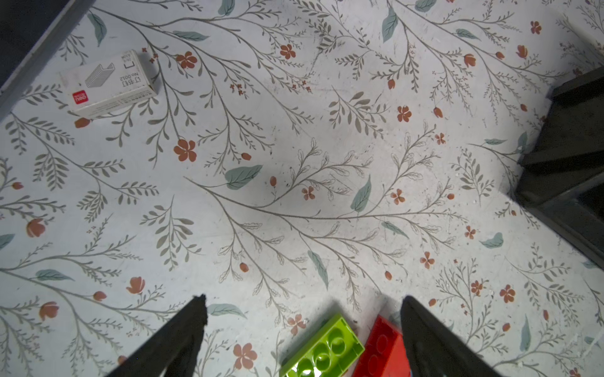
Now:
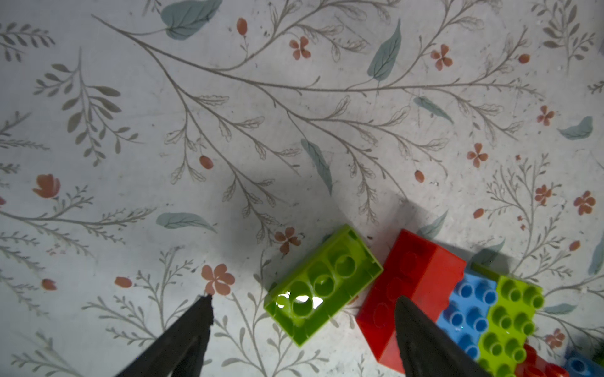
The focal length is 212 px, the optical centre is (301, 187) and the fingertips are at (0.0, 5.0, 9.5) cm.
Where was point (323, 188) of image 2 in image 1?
[322, 284]
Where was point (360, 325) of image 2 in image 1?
out of view
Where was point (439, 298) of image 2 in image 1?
[402, 373]
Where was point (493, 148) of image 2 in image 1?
[437, 255]
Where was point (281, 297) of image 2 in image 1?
[291, 370]
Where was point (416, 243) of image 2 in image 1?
[386, 328]
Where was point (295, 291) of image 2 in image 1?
[301, 366]
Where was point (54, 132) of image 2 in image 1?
[148, 248]
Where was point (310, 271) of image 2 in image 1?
[313, 350]
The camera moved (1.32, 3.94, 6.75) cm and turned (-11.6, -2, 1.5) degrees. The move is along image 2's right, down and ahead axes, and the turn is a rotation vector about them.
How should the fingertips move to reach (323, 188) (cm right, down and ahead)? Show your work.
In image 1: (322, 284)
Lens distortion: small, but non-square pixels can throw off triangulation
Estimated depth ≈ 12.7 cm
Right of the camera = (x - centre x) × depth / focal length = (323 - 301) × 12.7 / 212 = 1.3 cm
Down from the camera = (y - centre y) × depth / focal length = (188 - 187) × 12.7 / 212 = 0.1 cm
From the fingertips = (right, down, depth) - fingertips = (1.3, 0.1, 12.7) - (0.0, 5.0, 9.5) = (1.3, -4.9, 3.2) cm
Between the fingers? no
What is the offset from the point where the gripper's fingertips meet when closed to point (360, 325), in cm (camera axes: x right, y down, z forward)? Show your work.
In image 1: out of view, so can't triangulate
Estimated depth ≈ 12.9 cm
Right of the camera ≈ 3.6 cm
Down from the camera ≈ 7.9 cm
From the fingertips = (right, down, depth) - fingertips = (3.6, 7.9, 12.9) - (0.0, 5.0, 9.5) = (3.6, 2.9, 3.4) cm
Between the fingers? no
